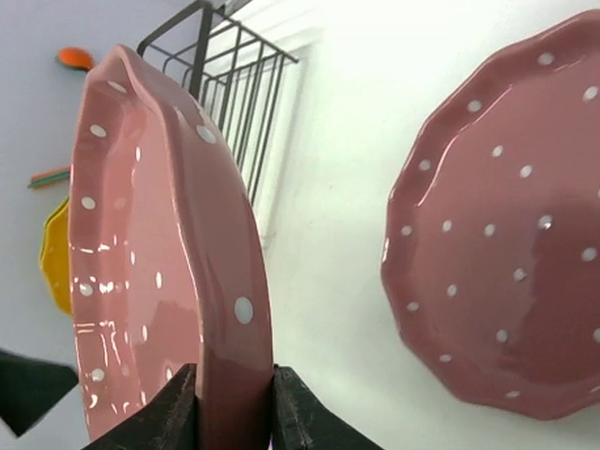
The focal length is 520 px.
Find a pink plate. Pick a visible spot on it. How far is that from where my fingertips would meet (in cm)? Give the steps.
Where the fingertips would meet: at (236, 373), depth ≈ 14.9 cm
Pink plate: at (522, 264), depth ≈ 27.6 cm
Forward = object depth − fingertip depth = 27.6 − 14.9 = 12.7 cm
Right of the fingertips ≈ 15.4 cm
Down from the fingertips ≈ -4.0 cm
Distance = √(forward² + right² + down²) = √(12.7² + 15.4² + (-4.0)²) = 20.4 cm
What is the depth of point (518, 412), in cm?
24.9
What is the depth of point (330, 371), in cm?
41.3
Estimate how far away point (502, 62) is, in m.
0.281
